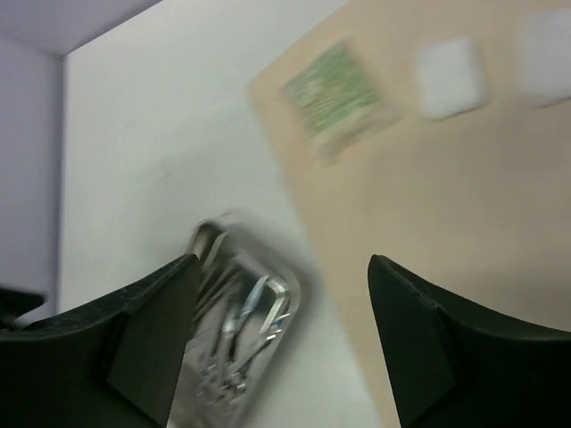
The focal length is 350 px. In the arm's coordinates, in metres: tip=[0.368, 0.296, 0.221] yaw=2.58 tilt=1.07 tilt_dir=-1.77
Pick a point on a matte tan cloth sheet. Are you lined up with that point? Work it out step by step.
Matte tan cloth sheet: at (464, 197)
Where the gripper would land, going straight down: (401, 251)
Error right in the image: about 0.054 m
Error up in the image: about 0.047 m
Image right, in the arm's axes = (cos(yaw), sin(yaw)) = (cos(2.58), sin(2.58)) = (-0.846, 0.533)
Image up, in the arm's axes = (-sin(yaw), cos(yaw)) = (-0.533, -0.846)
Move = error right * image right + error up * image up = 0.054 * (-0.846, 0.533) + 0.047 * (-0.533, -0.846) = (-0.071, -0.011) m
New position = tip + move = (0.368, 0.296) + (-0.071, -0.011) = (0.297, 0.285) m
Length of the move = sqrt((-0.071)^2 + (-0.011)^2) = 0.072 m
Lined up (within 0.02 m)? 0.072 >= 0.02, so no
